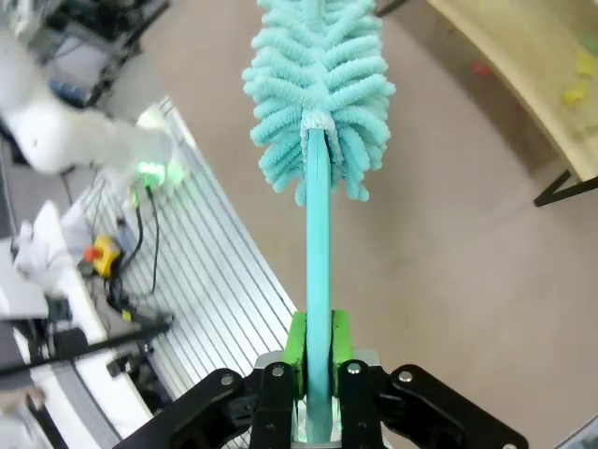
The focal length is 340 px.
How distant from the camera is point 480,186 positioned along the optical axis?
436 millimetres

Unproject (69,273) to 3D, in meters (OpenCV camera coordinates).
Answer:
(-0.625, 0.114, 0.772)

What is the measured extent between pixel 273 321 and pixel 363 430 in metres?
0.632

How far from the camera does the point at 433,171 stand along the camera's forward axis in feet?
1.509

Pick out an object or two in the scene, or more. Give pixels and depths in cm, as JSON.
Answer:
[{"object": "handle", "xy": [318, 280], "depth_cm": 12.3}]

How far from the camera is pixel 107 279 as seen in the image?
2.725 feet

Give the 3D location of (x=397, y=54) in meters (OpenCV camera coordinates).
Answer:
(0.160, -0.285, 0.475)

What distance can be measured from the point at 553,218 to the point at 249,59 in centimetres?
57.5

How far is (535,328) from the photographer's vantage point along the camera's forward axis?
40.2 cm

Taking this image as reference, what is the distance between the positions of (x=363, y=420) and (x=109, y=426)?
978 millimetres

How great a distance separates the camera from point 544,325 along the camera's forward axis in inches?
15.67

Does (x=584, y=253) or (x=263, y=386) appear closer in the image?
(x=263, y=386)

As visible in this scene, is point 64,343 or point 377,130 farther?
point 64,343

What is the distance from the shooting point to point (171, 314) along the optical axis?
774 mm

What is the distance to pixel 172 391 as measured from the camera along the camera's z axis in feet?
2.555

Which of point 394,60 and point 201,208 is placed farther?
point 201,208

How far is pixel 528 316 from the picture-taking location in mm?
408

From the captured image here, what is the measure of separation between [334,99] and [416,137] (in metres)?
0.389
